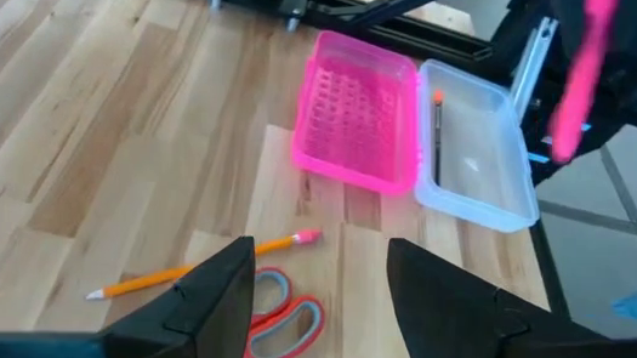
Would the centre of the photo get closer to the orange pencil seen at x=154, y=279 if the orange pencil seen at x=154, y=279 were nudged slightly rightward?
Yes.
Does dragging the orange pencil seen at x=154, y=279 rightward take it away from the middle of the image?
No.
